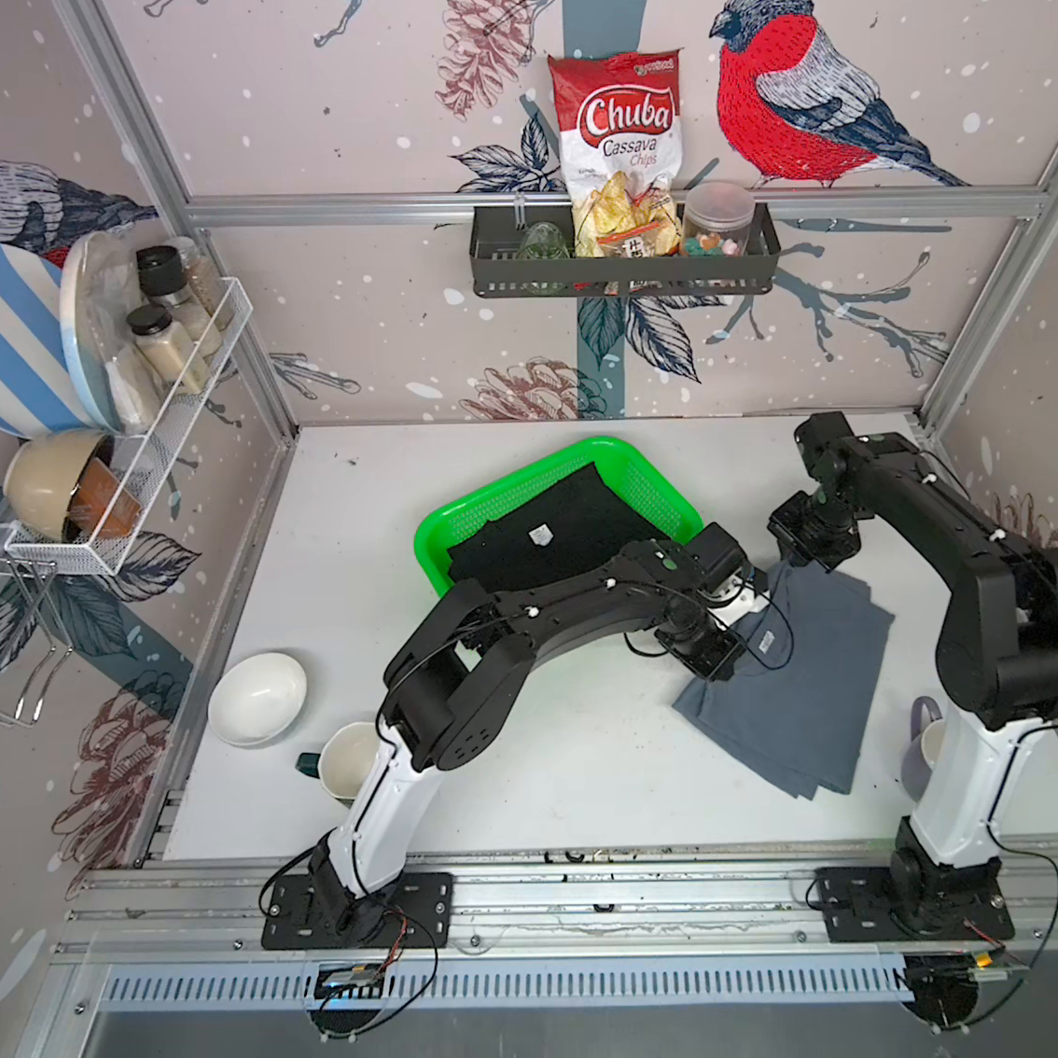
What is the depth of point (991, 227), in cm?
101.3
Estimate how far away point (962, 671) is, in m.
0.54
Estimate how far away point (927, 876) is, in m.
0.65
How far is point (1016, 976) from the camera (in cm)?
69.3
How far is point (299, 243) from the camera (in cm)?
102.1
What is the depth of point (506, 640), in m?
0.52
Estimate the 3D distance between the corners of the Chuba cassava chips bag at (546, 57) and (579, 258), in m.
0.23
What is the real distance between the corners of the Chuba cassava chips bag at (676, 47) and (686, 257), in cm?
24.8
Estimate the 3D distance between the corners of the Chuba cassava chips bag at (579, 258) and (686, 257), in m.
0.14
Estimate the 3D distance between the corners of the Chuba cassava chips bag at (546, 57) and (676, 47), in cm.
17.9
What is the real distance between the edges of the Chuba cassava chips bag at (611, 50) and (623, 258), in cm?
24.0
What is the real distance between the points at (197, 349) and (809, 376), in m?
0.98
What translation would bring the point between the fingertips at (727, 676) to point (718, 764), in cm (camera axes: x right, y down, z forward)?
-1.5, 10.4, -2.1
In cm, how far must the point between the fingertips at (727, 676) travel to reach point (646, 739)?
13.1
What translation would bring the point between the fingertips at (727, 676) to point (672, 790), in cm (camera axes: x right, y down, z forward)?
-7.6, 12.8, -4.0
